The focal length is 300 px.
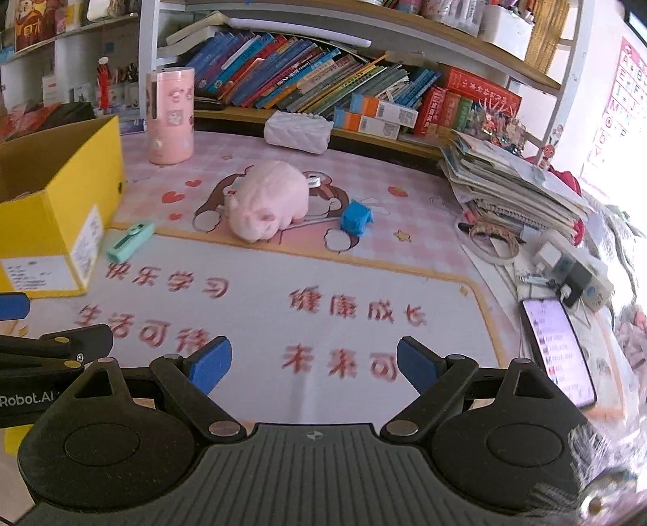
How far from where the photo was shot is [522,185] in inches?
15.95

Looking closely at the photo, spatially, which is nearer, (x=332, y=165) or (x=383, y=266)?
(x=383, y=266)

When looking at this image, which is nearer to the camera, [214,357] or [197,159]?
[214,357]

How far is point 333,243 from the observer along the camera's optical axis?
35.5 centimetres

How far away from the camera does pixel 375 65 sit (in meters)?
0.574

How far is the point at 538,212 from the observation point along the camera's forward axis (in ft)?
1.325

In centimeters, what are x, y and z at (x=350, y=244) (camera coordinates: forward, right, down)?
(35.9, 4.6, -3.0)

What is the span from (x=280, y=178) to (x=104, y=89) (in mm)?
613

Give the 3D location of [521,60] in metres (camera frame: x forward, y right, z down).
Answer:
(0.402, 0.440, -0.437)

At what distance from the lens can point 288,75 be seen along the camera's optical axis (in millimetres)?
570

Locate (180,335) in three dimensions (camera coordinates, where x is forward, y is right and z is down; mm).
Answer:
(231, -110, 55)

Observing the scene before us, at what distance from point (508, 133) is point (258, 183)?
0.615m

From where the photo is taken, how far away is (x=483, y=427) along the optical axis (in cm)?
5.1

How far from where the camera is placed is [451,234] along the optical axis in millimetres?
423

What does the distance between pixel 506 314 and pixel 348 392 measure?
23.0cm

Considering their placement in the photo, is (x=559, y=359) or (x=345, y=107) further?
(x=345, y=107)

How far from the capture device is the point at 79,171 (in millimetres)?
220

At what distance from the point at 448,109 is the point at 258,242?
1.990 ft

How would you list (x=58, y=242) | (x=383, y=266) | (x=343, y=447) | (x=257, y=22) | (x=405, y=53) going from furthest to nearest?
(x=405, y=53) → (x=257, y=22) → (x=383, y=266) → (x=58, y=242) → (x=343, y=447)

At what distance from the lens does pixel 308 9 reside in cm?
48.6

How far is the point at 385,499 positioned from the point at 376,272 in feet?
0.980

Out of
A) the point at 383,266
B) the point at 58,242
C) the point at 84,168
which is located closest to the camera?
the point at 58,242

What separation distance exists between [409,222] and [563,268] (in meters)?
0.270
